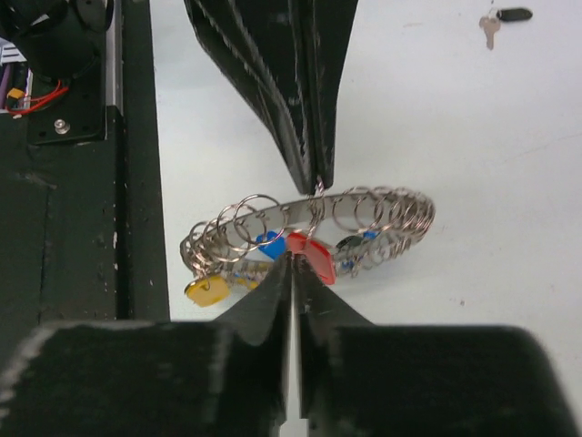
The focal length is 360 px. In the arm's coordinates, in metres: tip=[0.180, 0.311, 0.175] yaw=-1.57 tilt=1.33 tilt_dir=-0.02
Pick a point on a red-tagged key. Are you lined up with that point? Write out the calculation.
Red-tagged key: at (316, 252)
Spot straight below the gripper: (283, 323)
Gap right in the picture: about 0.011 m
Gap up in the picture: about 0.006 m
Picture right, in the arm's axes = (cos(yaw), sin(yaw)) = (cos(-1.57), sin(-1.57)) = (0.001, -1.000)
Picture up, in the arm's axes = (-sin(yaw), cos(yaw)) = (1.000, 0.001)
Move = gap right * picture right + gap up * picture up = 0.011 * (0.001, -1.000) + 0.006 * (1.000, 0.001) = (0.006, -0.011) m
Target = tip + move = (0.180, 0.311) + (0.006, -0.011) = (0.186, 0.300) m
Length of the move = sqrt(0.006^2 + (-0.011)^2) = 0.013 m
Lined up (within 0.02 m)? 0.013 < 0.02, so yes
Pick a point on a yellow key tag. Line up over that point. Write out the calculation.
Yellow key tag: at (206, 291)
Spot straight below the gripper: (283, 323)
Gap right in the picture: about -0.047 m
Gap up in the picture: about 0.003 m
Picture right, in the arm's axes = (cos(yaw), sin(yaw)) = (cos(-1.57), sin(-1.57)) = (0.001, -1.000)
Picture up, in the arm's axes = (-sin(yaw), cos(yaw)) = (1.000, 0.001)
Move = gap right * picture right + gap up * picture up = -0.047 * (0.001, -1.000) + 0.003 * (1.000, 0.001) = (0.003, 0.047) m
Target = tip + move = (0.180, 0.311) + (0.003, 0.047) = (0.183, 0.358) m
Length of the move = sqrt(0.003^2 + 0.047^2) = 0.047 m
Lined up before moving (within 0.02 m)? 0.047 >= 0.02, so no
